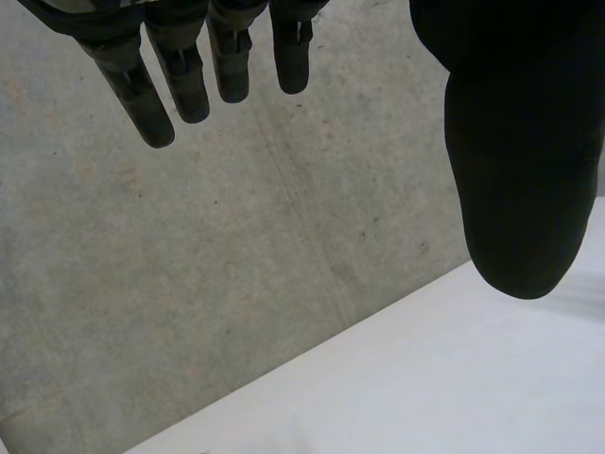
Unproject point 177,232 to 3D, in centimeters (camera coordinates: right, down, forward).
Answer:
(-21.4, 0.3, 63.0)

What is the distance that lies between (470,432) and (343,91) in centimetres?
59.8

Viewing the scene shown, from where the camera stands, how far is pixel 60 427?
0.577 metres

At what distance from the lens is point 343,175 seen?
2.351ft

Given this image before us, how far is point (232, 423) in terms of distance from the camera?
1.794 ft

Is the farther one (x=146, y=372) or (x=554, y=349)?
(x=146, y=372)

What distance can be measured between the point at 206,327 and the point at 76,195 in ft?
0.991

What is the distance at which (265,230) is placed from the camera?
0.673 m

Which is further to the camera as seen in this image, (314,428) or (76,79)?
(76,79)

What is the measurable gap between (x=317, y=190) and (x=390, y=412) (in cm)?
40.6

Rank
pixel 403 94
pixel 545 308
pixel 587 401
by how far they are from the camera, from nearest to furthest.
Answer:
1. pixel 587 401
2. pixel 545 308
3. pixel 403 94

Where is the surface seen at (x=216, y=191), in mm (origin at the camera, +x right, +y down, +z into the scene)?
(-153, -68, 649)

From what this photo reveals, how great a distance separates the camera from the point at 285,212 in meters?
0.684

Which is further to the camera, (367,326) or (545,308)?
(367,326)

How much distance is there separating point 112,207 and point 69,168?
88 millimetres

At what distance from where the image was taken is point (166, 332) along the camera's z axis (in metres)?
0.623

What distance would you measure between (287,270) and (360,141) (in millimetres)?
289

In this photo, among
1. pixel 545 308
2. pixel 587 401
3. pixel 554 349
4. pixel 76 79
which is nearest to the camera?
pixel 587 401

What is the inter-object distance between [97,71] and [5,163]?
201 millimetres

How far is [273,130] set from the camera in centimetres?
67.9

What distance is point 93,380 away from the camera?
23.25 inches

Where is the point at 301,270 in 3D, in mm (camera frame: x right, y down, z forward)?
(-4, 76, 690)

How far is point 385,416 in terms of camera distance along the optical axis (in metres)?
0.417
